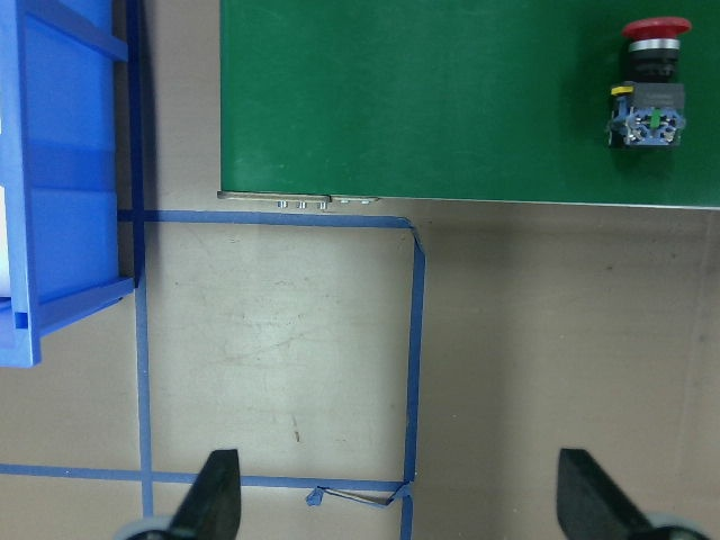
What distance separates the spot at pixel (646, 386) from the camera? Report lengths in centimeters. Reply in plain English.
Looking through the camera, the spot at pixel (646, 386) is about 45.6 centimeters away.
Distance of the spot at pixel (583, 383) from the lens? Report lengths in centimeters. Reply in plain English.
The spot at pixel (583, 383) lies at roughly 45.6 centimeters from the camera.
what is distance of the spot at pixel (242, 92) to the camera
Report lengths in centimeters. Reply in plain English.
In camera coordinates, the spot at pixel (242, 92) has a depth of 35.6 centimeters.
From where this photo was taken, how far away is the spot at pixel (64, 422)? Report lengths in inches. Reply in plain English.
Along the camera's viewing axis, the spot at pixel (64, 422) is 18.7 inches out.
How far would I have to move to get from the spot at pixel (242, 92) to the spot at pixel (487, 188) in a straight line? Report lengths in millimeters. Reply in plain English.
The actual distance between the spot at pixel (242, 92) and the spot at pixel (487, 188) is close to 181 millimeters.
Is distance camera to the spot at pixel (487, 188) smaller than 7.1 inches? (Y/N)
N
